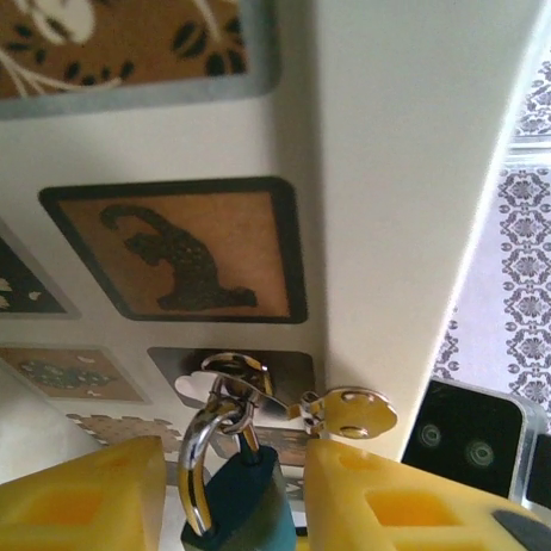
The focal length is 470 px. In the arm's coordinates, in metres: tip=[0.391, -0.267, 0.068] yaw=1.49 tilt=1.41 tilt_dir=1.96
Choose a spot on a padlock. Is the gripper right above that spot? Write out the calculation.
Padlock: at (239, 514)
Going straight down, the gripper lands at: (234, 461)
Gap right in the image ≈ -0.006 m
Gap up in the image ≈ -0.008 m
Image right, in the arm's axes = (cos(yaw), sin(yaw)) = (cos(1.49), sin(1.49)) = (0.081, 0.997)
Image up, in the arm's axes = (-sin(yaw), cos(yaw)) = (-0.997, 0.081)
Move = gap right * image right + gap up * image up = -0.006 * (0.081, 0.997) + (-0.008) * (-0.997, 0.081) = (0.007, -0.007) m
Goal = tip + move = (0.391, -0.267) + (0.007, -0.007) = (0.398, -0.274) m
Distance to move = sqrt(0.007^2 + (-0.007)^2) = 0.010 m
Lined up (within 0.02 m)? 0.010 < 0.02, so yes
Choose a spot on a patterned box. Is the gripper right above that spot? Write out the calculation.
Patterned box: at (394, 179)
Going straight down, the gripper lands at: (234, 461)
Gap right in the image ≈ -0.047 m (as if seen from straight overhead; perspective puts the point's pixel right of the landing spot)
Gap up in the image ≈ 0.044 m
Image right, in the arm's axes = (cos(yaw), sin(yaw)) = (cos(1.49), sin(1.49)) = (0.081, 0.997)
Image up, in the arm's axes = (-sin(yaw), cos(yaw)) = (-0.997, 0.081)
Move = gap right * image right + gap up * image up = -0.047 * (0.081, 0.997) + 0.044 * (-0.997, 0.081) = (-0.048, -0.043) m
Goal = tip + move = (0.391, -0.267) + (-0.048, -0.043) = (0.343, -0.310) m
Distance to move = sqrt((-0.048)^2 + (-0.043)^2) = 0.064 m
Lined up (within 0.02 m)? 0.064 >= 0.02, so no
